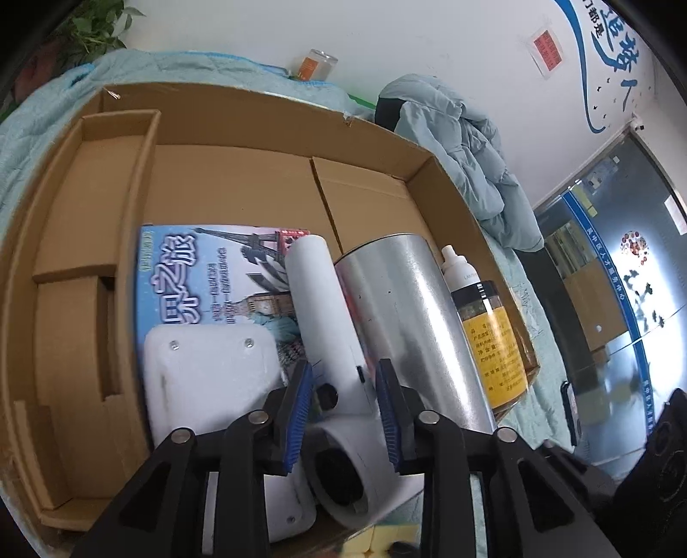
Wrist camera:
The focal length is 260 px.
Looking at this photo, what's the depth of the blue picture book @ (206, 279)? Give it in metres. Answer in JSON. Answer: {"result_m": 0.140}
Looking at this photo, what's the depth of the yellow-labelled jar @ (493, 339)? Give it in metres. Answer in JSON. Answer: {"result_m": 0.188}
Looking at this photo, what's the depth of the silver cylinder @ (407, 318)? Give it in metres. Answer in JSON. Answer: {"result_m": 0.155}
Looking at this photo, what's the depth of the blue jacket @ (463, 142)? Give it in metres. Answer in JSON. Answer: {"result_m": 0.428}
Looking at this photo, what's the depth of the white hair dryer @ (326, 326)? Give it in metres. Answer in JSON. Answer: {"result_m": 0.134}
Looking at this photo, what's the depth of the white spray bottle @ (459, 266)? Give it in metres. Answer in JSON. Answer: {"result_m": 0.289}
